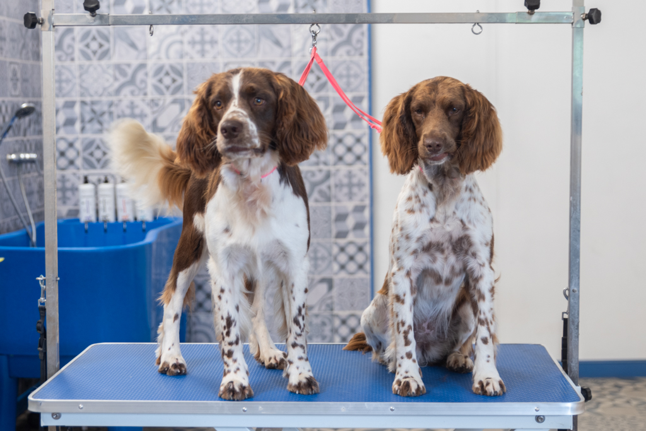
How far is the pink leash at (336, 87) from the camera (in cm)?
408.4
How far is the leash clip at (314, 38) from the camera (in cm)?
399.5
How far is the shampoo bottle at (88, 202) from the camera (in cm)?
509.3
